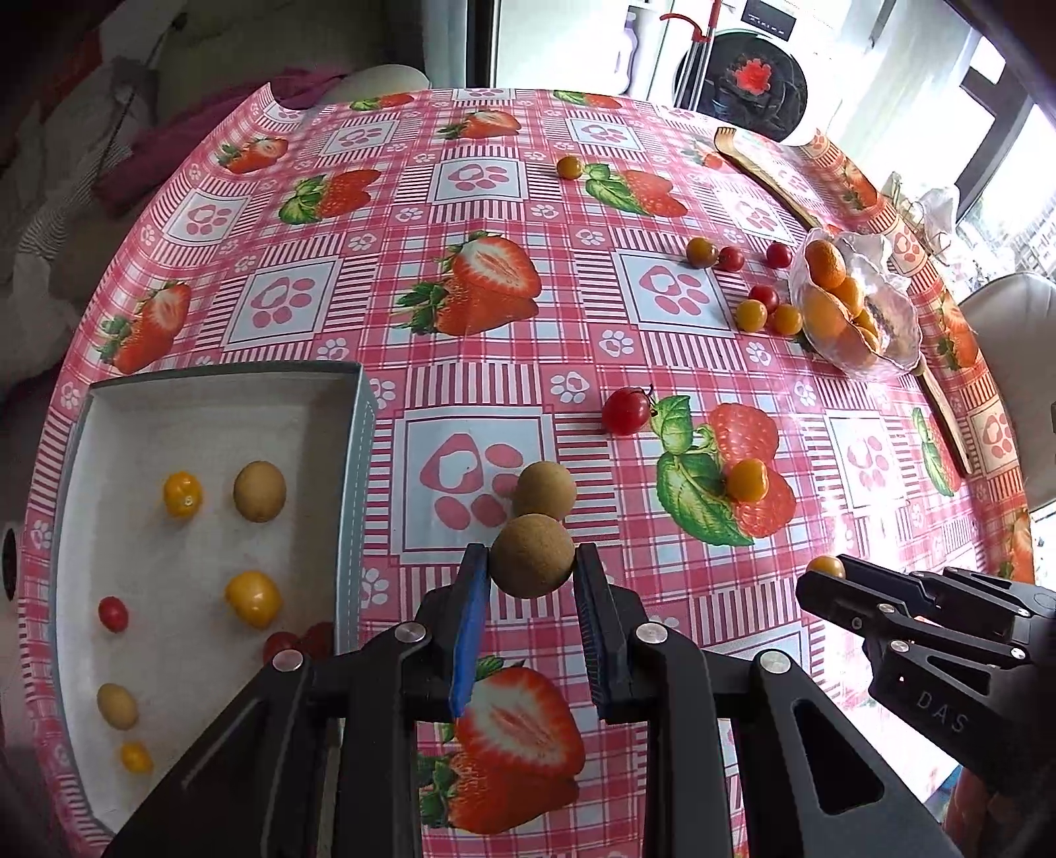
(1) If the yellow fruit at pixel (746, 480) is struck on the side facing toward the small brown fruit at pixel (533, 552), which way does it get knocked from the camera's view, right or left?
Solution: right
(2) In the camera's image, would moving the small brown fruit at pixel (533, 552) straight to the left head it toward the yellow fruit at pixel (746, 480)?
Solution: no
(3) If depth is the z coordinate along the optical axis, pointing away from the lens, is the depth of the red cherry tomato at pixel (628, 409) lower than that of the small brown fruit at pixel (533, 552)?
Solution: no
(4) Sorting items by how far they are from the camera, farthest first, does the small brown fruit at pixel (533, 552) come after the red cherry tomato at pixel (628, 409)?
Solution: yes
